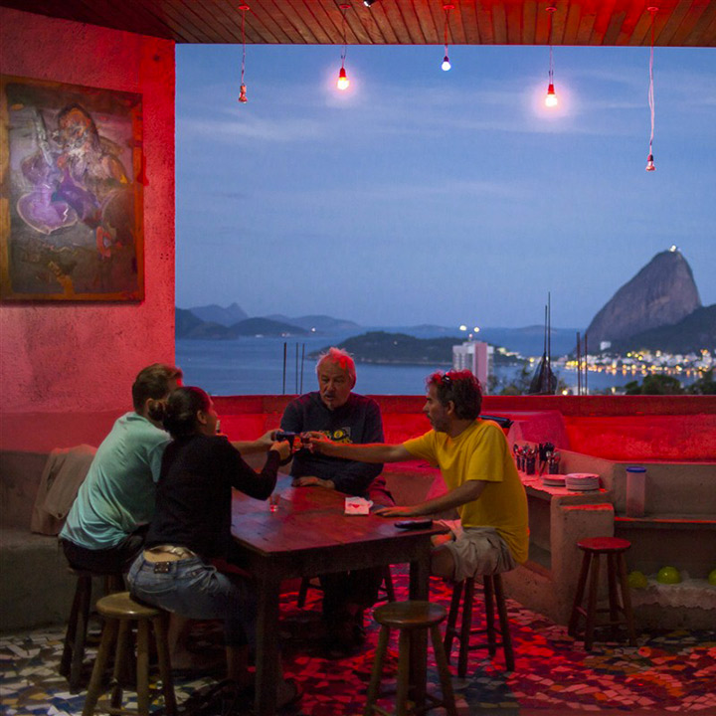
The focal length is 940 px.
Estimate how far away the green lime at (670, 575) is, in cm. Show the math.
Edges: (656, 577), (681, 577)
Actual size across the view ≈ 13.7 cm
Size in pixels = 681 - 656 = 25 px
Depth = focal length * actual size / size in pixels = 940 * 13.7 / 25 = 515.1 cm
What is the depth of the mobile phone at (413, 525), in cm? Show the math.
Edges: (394, 526), (432, 524)
Actual size across the view ≈ 15.5 cm
Size in pixels = sqrt((432 - 394)^2 + (526 - 524)^2) = 38 px
Depth = focal length * actual size / size in pixels = 940 * 15.5 / 38 = 383.4 cm
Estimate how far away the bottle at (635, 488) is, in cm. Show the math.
Edges: (636, 465), (634, 517)
Actual size across the view ≈ 28.0 cm
Size in pixels = sqrt((636 - 634)^2 + (517 - 465)^2) = 52 px
Depth = focal length * actual size / size in pixels = 940 * 28.0 / 52 = 506.2 cm
